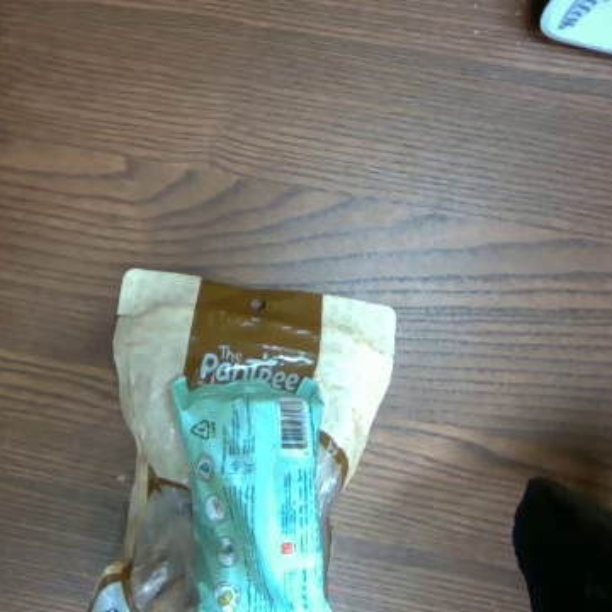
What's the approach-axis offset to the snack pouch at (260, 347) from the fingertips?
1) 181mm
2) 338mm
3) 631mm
1
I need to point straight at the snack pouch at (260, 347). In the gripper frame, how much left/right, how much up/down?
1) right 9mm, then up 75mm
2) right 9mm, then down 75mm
2
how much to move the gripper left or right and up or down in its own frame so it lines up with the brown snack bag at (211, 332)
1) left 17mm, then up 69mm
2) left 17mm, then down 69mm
2
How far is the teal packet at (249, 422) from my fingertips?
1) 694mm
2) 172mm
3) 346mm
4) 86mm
2
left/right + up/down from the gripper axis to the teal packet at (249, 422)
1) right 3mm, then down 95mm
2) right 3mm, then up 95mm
1
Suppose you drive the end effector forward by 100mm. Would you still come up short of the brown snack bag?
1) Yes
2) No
1
